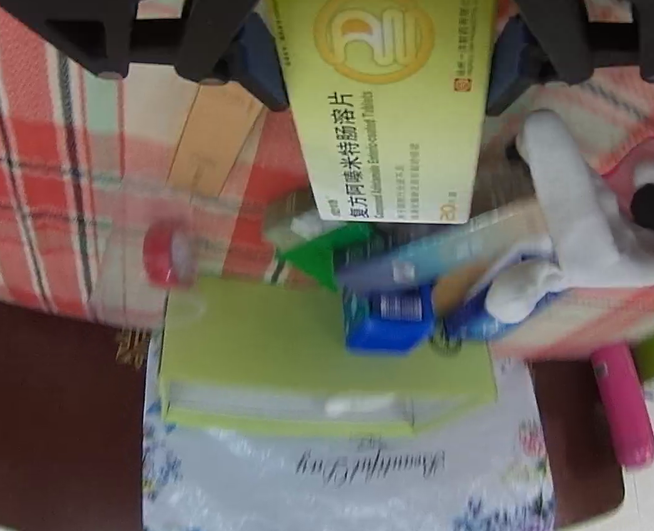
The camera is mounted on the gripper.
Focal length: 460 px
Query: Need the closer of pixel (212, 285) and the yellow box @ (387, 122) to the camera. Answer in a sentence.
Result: The yellow box @ (387, 122) is the nearer one.
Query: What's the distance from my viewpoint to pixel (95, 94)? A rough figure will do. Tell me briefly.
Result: Roughly 212 mm.
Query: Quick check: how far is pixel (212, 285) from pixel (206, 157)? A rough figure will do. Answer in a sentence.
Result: They're about 138 mm apart.
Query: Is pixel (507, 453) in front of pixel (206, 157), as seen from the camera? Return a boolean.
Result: false
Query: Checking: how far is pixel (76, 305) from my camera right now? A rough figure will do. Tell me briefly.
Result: Estimated at 404 mm.
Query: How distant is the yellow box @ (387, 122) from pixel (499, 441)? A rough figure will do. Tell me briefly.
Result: Around 519 mm, point to point.
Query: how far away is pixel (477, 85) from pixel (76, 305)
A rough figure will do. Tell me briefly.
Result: 417 mm
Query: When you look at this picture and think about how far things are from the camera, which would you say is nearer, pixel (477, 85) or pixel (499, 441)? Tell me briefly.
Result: Closer: pixel (477, 85)
